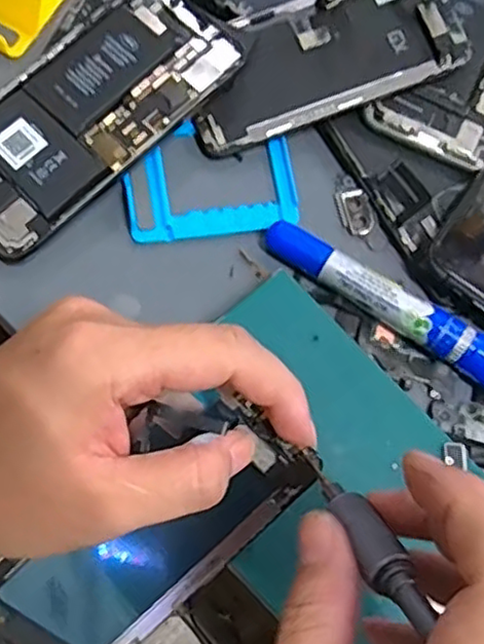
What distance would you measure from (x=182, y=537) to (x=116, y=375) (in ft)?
0.294

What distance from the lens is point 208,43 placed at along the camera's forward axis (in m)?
0.351

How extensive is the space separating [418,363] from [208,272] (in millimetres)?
109

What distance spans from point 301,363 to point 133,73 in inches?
6.56

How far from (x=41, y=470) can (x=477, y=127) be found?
0.919 ft

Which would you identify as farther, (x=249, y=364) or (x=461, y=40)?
(x=461, y=40)

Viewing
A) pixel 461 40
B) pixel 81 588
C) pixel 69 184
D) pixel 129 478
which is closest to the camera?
pixel 129 478

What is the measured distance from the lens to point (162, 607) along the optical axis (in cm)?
27.0

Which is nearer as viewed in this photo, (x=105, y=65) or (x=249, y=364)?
(x=249, y=364)

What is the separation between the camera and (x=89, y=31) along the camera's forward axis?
1.169ft

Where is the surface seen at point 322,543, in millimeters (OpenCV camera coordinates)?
(25, 70, 208)

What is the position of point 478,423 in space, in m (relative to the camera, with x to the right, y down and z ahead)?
(0.109, 0.048, 0.319)

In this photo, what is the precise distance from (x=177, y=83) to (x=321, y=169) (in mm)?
83

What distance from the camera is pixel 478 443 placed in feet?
1.032

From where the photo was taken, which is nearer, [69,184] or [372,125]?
[69,184]

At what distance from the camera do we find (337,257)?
1.068 feet

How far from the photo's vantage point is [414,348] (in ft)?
1.079

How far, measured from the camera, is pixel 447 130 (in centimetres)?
36.4

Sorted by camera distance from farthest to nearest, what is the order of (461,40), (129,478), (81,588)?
(461,40) → (81,588) → (129,478)

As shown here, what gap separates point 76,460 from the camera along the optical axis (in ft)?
0.691

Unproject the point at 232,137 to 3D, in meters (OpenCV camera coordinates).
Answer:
(-0.005, -0.090, 0.351)

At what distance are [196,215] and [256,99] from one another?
0.067m

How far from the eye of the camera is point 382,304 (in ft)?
1.057
